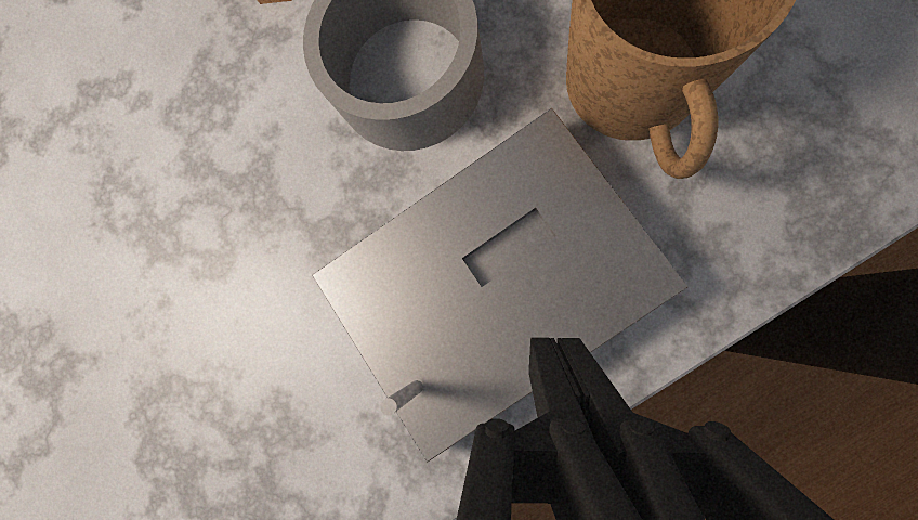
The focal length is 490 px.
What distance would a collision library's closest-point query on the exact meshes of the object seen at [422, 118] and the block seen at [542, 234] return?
1.2 inches
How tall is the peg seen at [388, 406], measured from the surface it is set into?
2.1 inches
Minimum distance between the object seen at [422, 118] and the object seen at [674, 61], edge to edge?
1.8 inches
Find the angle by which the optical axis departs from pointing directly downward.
9°
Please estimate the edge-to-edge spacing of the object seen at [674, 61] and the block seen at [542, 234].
0.7 inches
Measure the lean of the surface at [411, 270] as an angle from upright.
90°
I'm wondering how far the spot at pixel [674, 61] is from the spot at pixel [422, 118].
4.8 inches
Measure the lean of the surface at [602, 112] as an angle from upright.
3°
